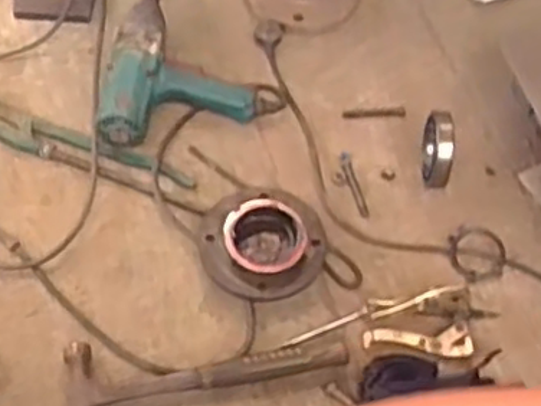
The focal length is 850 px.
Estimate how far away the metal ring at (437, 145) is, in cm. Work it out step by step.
Edge pixels: (439, 110), (436, 189)
True size ≈ 10.0 cm
Apparent size = sqrt((439 - 436)^2 + (189 - 110)^2) = 79 px
Depth = focal length * true size / apparent size = 850 * 10.0 / 79 = 107.6 cm
